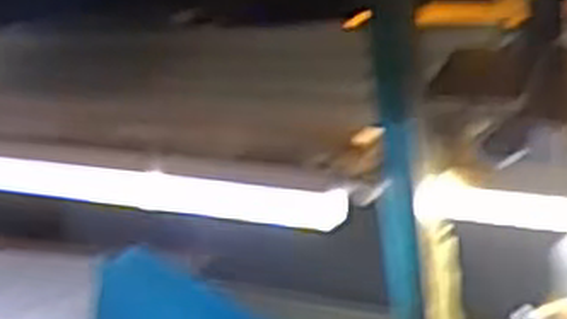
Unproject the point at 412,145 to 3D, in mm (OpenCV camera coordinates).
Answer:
(88, -9, 743)

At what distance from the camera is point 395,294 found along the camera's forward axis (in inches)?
32.04

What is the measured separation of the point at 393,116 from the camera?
2.401 ft

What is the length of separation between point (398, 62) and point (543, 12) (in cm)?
27.4

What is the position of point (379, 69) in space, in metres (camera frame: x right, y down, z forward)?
(0.064, -0.060, 0.724)

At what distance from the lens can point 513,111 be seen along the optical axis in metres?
0.833

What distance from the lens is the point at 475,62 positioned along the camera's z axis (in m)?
0.826

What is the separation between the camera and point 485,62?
828mm

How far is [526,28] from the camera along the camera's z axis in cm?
96.3

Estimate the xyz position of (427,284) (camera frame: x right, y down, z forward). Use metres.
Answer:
(0.105, 0.091, 0.789)

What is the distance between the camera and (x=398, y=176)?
0.748m

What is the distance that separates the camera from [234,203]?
153.7 cm

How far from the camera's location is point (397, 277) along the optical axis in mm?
806
